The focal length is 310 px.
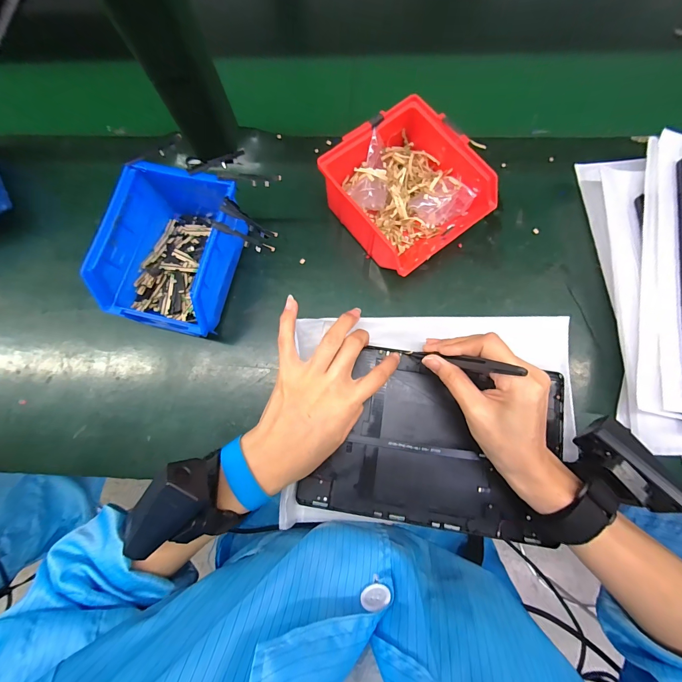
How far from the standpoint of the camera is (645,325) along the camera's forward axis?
0.285 m

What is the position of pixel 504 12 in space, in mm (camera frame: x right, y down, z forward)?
(402, -807, 765)

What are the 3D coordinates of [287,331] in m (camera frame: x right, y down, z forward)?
(-0.046, -0.008, 0.265)

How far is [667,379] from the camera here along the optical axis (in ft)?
0.881

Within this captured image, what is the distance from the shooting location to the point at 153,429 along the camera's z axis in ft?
1.008

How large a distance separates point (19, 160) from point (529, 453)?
0.614 metres

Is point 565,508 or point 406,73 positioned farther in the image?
point 406,73

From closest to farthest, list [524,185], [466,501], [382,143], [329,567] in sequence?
[329,567] < [466,501] < [382,143] < [524,185]

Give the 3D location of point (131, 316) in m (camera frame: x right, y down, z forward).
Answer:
(-0.204, -0.024, 0.303)

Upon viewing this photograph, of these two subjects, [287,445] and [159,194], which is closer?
[287,445]

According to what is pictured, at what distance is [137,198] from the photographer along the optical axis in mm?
296

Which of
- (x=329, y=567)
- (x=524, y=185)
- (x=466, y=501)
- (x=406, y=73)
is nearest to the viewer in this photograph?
(x=329, y=567)

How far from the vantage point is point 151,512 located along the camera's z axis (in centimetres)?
19.7

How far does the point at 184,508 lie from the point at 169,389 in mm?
148

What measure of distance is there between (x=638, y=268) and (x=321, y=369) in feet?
1.037

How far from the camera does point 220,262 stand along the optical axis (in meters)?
0.300

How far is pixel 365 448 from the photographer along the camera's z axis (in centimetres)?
29.7

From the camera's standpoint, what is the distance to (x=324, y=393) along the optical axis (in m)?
0.252

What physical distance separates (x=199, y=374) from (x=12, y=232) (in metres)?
0.289

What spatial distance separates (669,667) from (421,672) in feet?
0.567

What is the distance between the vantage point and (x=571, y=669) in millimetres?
197

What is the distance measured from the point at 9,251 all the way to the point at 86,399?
205mm

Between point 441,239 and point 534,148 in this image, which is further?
point 534,148
